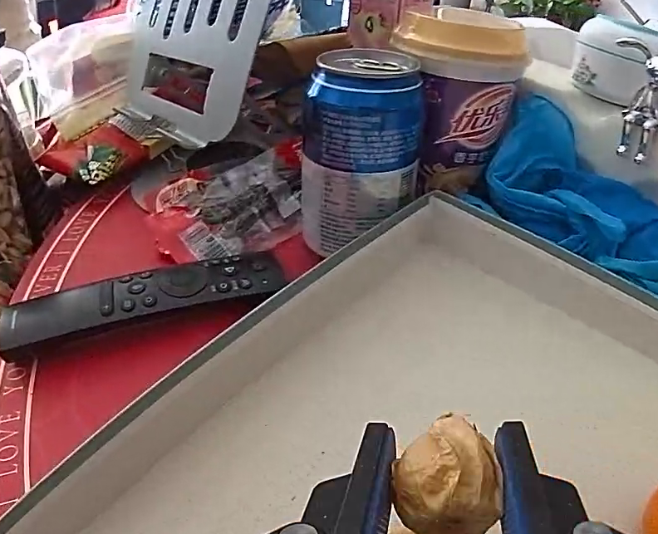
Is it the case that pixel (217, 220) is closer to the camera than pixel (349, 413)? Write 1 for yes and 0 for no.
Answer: 0
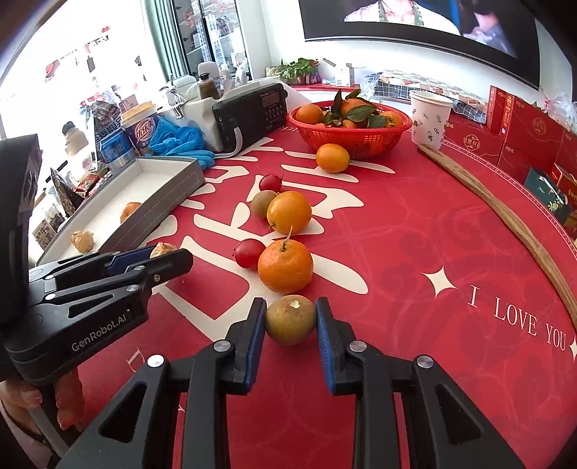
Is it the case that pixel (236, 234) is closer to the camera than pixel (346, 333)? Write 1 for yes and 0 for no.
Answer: 0
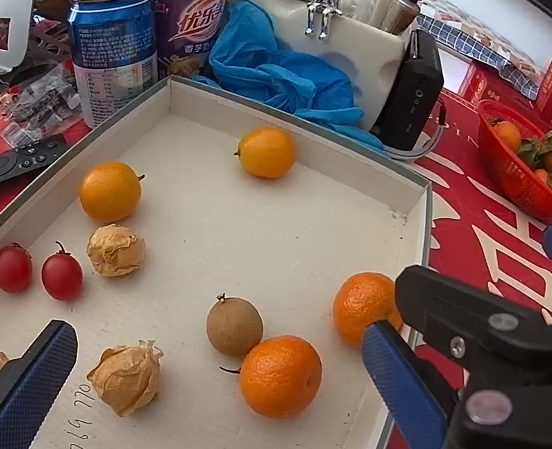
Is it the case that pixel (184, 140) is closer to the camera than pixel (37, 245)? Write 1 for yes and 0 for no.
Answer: 0
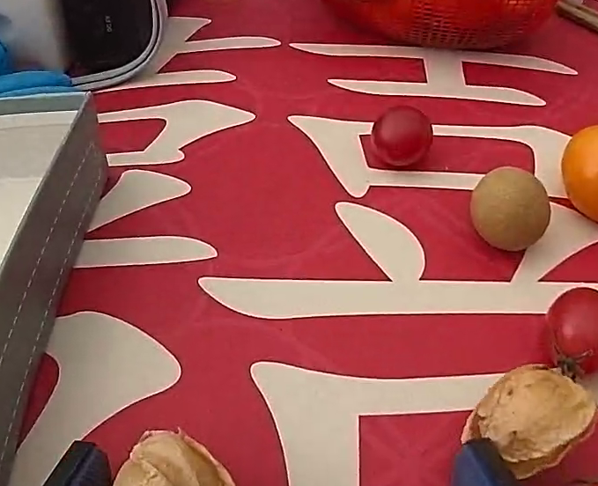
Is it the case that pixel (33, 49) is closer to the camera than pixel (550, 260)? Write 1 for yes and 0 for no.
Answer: 0
